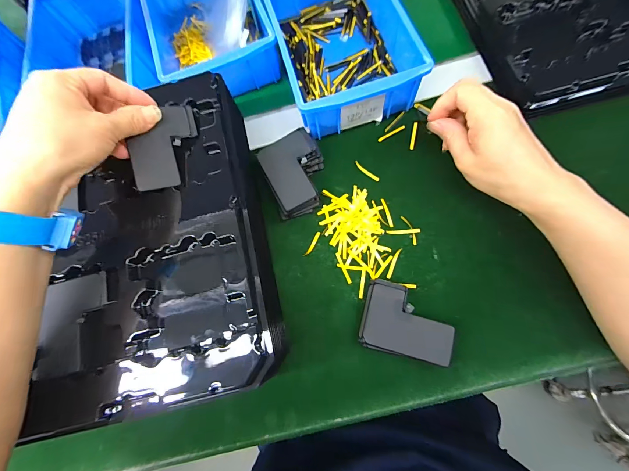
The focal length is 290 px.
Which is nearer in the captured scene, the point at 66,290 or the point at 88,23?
the point at 66,290

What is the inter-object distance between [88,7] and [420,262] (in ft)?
1.812

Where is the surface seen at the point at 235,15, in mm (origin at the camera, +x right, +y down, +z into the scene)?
(-96, -270, 357)

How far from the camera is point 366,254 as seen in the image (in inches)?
11.71

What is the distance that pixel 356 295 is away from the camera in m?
0.291

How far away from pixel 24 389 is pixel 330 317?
0.236 metres

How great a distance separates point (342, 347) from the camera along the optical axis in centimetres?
27.7

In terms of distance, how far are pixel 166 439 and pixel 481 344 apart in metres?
0.315

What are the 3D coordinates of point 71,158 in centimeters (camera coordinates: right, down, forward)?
(-17.1, -5.4, 20.5)

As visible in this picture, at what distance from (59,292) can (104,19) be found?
0.400 meters

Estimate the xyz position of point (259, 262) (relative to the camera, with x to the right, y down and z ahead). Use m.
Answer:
(-0.058, 0.029, 0.311)

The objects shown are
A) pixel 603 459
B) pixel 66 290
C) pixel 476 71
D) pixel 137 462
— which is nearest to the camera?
pixel 66 290

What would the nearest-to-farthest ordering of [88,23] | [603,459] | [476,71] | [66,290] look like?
[66,290] < [476,71] < [88,23] < [603,459]

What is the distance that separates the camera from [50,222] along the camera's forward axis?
20.2cm

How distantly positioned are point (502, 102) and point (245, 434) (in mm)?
370

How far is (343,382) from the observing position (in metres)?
0.271

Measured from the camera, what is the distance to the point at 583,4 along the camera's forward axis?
0.324 metres

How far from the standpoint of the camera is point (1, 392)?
18.8 centimetres

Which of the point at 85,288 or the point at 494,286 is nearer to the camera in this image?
the point at 85,288

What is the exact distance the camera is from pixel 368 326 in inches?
10.62

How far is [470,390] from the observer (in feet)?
0.852

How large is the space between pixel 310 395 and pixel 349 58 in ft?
1.243

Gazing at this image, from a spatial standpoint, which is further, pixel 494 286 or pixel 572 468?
pixel 572 468
